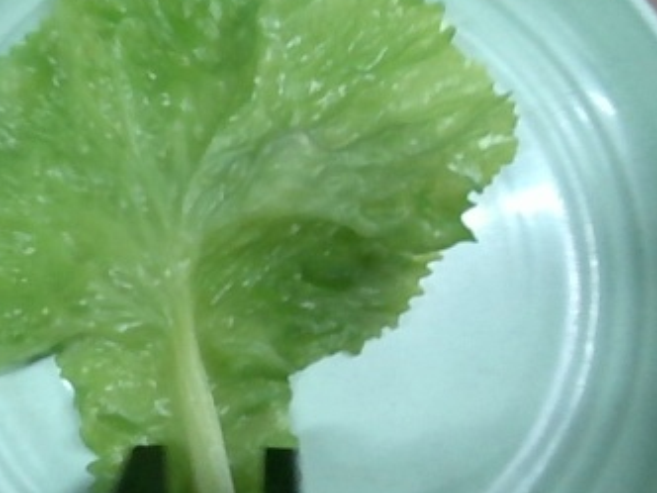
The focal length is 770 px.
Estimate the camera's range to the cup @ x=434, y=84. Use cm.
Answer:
cup not found
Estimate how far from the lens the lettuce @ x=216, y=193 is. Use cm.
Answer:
16
